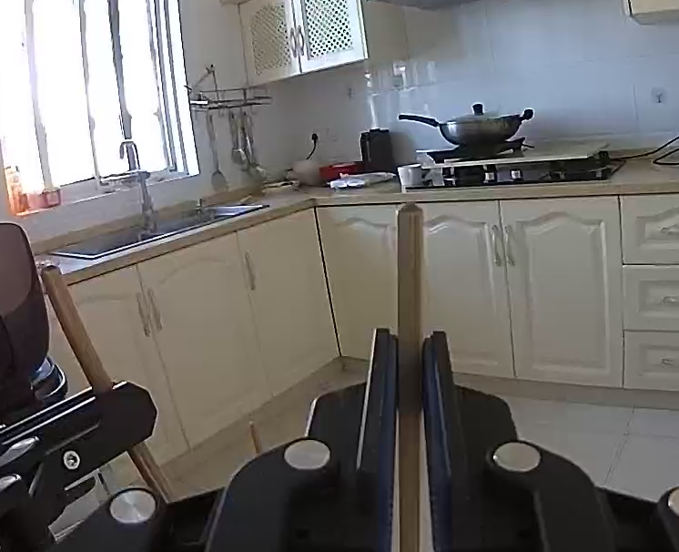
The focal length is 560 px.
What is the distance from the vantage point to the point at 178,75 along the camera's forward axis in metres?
2.373

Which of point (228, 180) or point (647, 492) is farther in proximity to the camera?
point (228, 180)

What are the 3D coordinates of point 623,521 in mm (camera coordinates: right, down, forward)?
(39, 36, 68)

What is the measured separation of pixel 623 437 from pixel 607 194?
75.6 cm

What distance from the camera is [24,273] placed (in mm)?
791

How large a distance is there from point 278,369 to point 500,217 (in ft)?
3.298

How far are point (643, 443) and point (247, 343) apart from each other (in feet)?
4.515

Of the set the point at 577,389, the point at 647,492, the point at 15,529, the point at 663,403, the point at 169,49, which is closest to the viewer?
the point at 15,529

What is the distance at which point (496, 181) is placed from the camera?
1.885 m

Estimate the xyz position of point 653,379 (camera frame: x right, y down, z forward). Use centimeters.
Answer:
(100.1, 36.4, 161.0)

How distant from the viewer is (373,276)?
2.188 meters

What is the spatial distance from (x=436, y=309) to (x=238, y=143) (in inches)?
50.31

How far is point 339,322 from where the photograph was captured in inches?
93.42

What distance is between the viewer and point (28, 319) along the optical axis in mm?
795

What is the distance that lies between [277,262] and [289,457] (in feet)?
6.700

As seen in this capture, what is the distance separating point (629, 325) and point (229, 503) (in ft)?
5.903

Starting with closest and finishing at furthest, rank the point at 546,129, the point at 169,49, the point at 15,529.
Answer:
the point at 15,529, the point at 546,129, the point at 169,49

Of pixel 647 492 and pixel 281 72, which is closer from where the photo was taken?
pixel 647 492

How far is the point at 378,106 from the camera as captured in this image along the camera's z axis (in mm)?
2556

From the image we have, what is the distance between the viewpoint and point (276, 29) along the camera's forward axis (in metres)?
2.460

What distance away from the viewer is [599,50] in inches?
73.03

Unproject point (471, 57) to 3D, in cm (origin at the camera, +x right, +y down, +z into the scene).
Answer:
(54.5, -91.2, 219.6)
